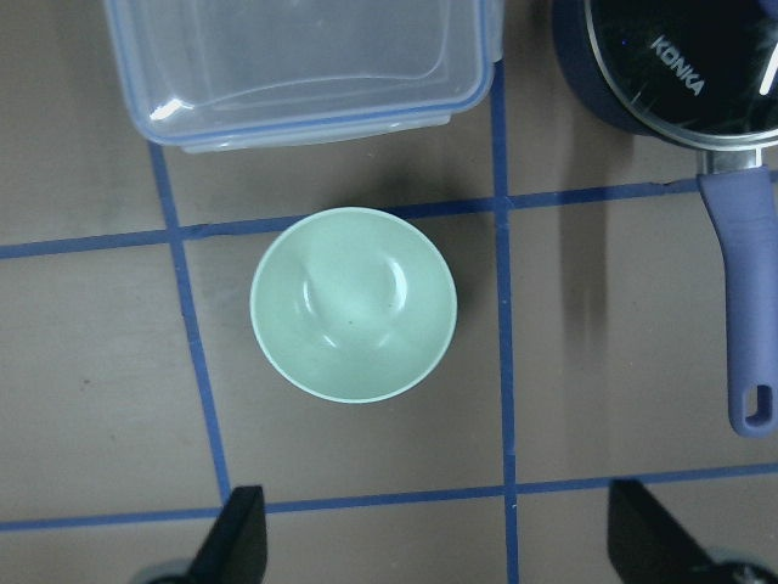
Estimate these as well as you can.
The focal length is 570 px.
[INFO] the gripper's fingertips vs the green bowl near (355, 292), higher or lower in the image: lower
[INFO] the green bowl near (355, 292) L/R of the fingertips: left
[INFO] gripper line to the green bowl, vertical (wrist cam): 2.8 centimetres up
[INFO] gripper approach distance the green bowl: 26.2 centimetres
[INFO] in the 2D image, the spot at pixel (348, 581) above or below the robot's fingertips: below
